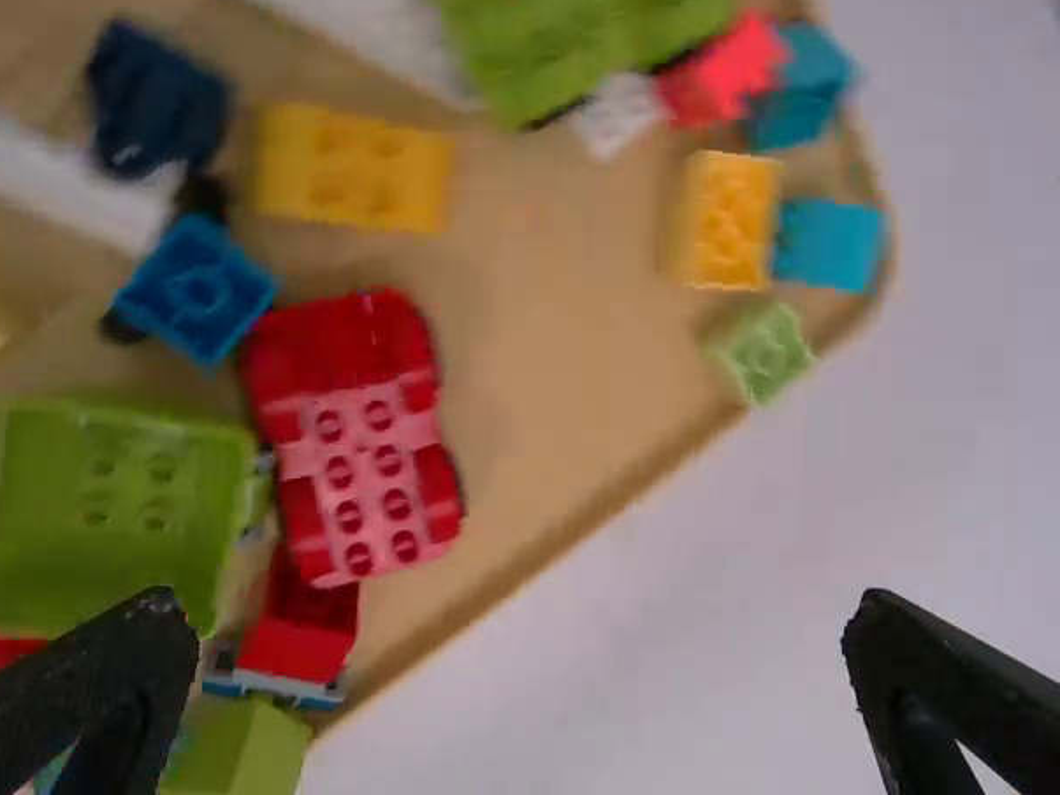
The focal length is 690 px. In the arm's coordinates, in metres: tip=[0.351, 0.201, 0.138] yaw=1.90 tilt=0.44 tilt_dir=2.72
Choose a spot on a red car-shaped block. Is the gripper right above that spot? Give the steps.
Red car-shaped block: pixel (361, 435)
Going straight down, the gripper lands at: (387, 431)
Gap right in the picture ≈ -0.009 m
Gap up in the picture ≈ -0.001 m
Picture right, in the arm's axes = (cos(yaw), sin(yaw)) = (cos(1.90), sin(1.90)) = (-0.323, 0.946)
Picture up, in the arm's axes = (-sin(yaw), cos(yaw)) = (-0.946, -0.323)
Move = gap right * picture right + gap up * picture up = -0.009 * (-0.323, 0.946) + (-0.001) * (-0.946, -0.323) = (0.004, -0.008) m
Target = tip + move = (0.351, 0.201) + (0.004, -0.008) = (0.355, 0.193) m
Distance to move = sqrt(0.004^2 + (-0.008)^2) = 0.009 m
Lined up (within 0.02 m)? 0.009 < 0.02, so yes
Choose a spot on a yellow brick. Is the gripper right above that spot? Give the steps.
Yellow brick: pixel (352, 164)
Going straight down, the gripper lands at: (387, 431)
Gap right in the picture ≈ -0.009 m
Gap up in the picture ≈ 0.083 m
Picture right, in the arm's axes = (cos(yaw), sin(yaw)) = (cos(1.90), sin(1.90)) = (-0.323, 0.946)
Picture up, in the arm's axes = (-sin(yaw), cos(yaw)) = (-0.946, -0.323)
Move = gap right * picture right + gap up * picture up = -0.009 * (-0.323, 0.946) + 0.083 * (-0.946, -0.323) = (-0.076, -0.035) m
Target = tip + move = (0.351, 0.201) + (-0.076, -0.035) = (0.275, 0.166) m
Distance to move = sqrt((-0.076)^2 + (-0.035)^2) = 0.084 m
Lined up (within 0.02 m)? 0.084 >= 0.02, so no
